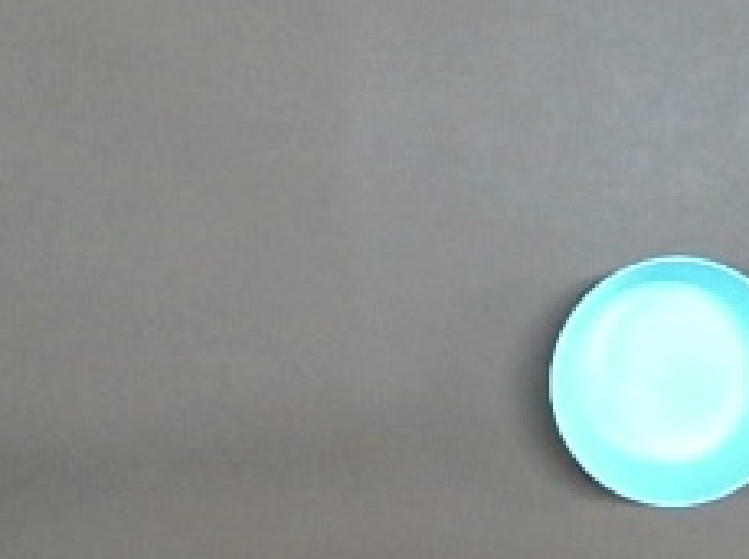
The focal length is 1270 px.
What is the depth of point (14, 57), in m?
0.622
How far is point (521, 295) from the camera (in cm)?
64.4
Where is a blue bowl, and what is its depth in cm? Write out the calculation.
Position in the image: (672, 384)
Endpoints: (675, 256), (675, 505)
Size in pixels = 505 - 256 = 249 px
Real size ≈ 12.4 cm
Depth = focal length * real size / size in pixels = 1270 * 12.4 / 249 = 63.2 cm
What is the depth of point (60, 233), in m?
0.633
